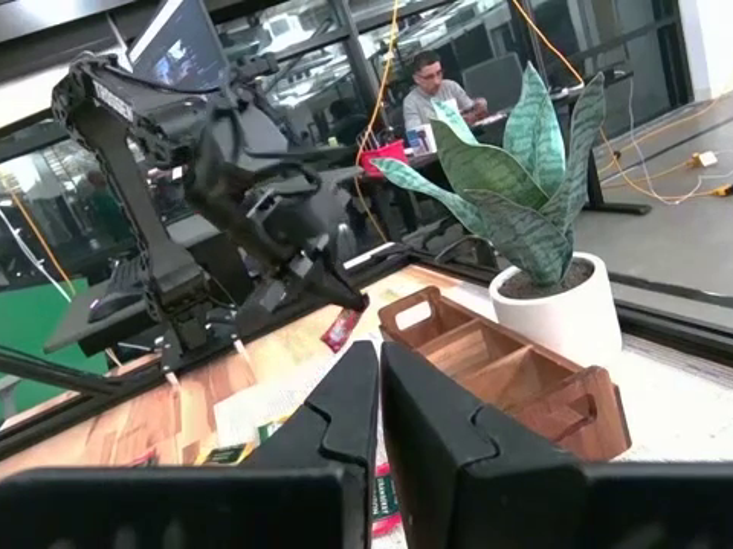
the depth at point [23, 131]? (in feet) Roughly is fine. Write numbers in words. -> Ten feet.
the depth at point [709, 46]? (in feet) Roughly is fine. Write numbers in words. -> Fifteen feet.
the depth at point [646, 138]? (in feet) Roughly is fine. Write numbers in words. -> Fifteen feet.
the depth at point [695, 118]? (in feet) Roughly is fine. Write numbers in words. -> Fourteen feet.
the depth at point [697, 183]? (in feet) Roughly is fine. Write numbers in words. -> Ten feet.
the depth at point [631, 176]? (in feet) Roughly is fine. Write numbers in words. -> Twelve feet.
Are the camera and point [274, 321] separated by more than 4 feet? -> No.
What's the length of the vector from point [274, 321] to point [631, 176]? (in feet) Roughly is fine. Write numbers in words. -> Twelve feet.
